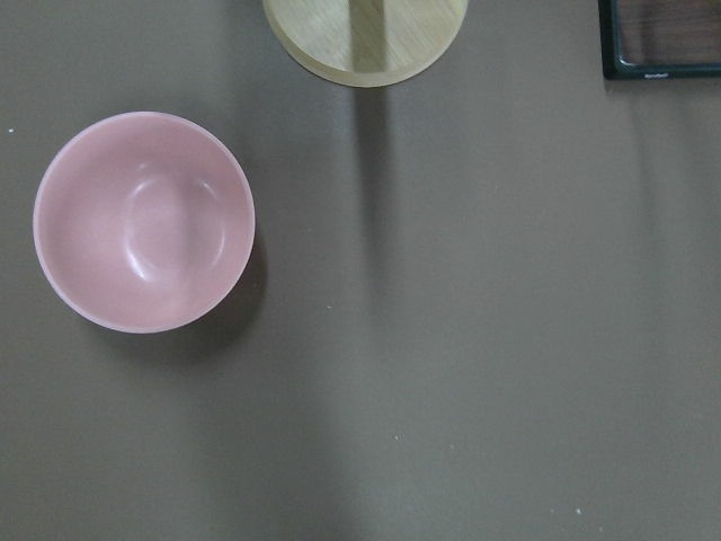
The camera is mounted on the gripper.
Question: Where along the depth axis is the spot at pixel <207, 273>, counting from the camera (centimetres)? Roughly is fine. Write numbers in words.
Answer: thirty-seven centimetres

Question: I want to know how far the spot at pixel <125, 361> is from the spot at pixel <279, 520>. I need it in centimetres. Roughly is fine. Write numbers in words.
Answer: sixteen centimetres

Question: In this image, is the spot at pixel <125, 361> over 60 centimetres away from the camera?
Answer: no

